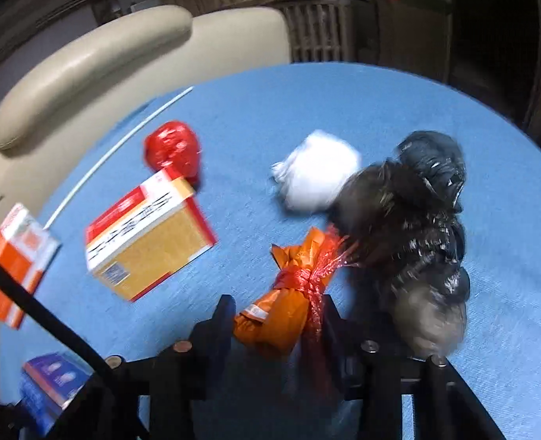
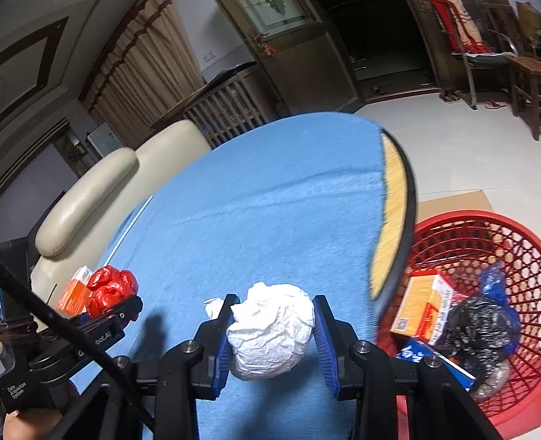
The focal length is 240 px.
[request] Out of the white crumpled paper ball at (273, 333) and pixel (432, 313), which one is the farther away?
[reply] pixel (432, 313)
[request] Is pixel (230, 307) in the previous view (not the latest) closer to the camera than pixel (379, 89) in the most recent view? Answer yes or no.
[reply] yes
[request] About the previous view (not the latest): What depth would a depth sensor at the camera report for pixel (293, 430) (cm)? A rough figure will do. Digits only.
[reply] 8
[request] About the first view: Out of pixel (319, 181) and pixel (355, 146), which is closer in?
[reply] pixel (319, 181)
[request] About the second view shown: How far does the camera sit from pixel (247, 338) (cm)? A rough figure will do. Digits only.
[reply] 9
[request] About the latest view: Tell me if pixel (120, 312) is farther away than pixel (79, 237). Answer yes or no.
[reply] no
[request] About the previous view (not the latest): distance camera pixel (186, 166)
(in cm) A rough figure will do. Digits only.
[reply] 17
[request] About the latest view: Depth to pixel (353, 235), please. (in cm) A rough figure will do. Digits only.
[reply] 23
